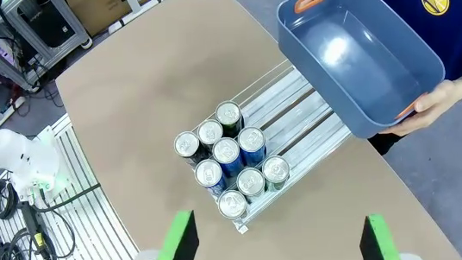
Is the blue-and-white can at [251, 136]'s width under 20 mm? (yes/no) no
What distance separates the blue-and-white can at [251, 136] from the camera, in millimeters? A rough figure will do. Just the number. 590
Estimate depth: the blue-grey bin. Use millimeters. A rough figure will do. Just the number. 582
